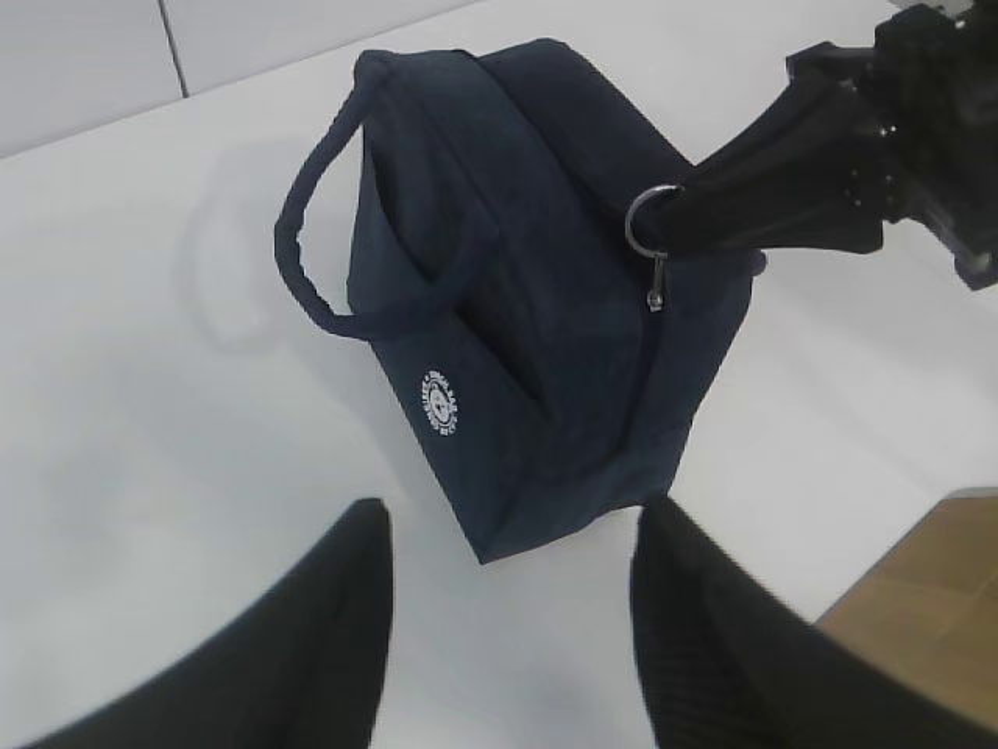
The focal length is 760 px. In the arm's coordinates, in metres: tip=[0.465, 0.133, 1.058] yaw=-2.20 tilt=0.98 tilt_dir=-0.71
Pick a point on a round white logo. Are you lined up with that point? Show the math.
Round white logo: pixel (443, 404)
Where the gripper would land if it went straight down: below the picture
Gap right in the picture ~ -0.005 m
Gap up in the picture ~ 0.156 m
Picture right, in the arm's axes = (cos(yaw), sin(yaw)) = (cos(-2.20), sin(-2.20)) = (-0.589, -0.808)
Picture up, in the arm's axes = (-sin(yaw), cos(yaw)) = (0.808, -0.589)
Move = gap right * picture right + gap up * picture up = -0.005 * (-0.589, -0.808) + 0.156 * (0.808, -0.589) = (0.129, -0.088) m
New position = tip + move = (0.465, 0.133) + (0.129, -0.088) = (0.594, 0.045) m
Length of the move = sqrt(0.129**2 + (-0.088)**2) = 0.156 m
Lined up (within 0.02 m)? 0.156 >= 0.02, so no
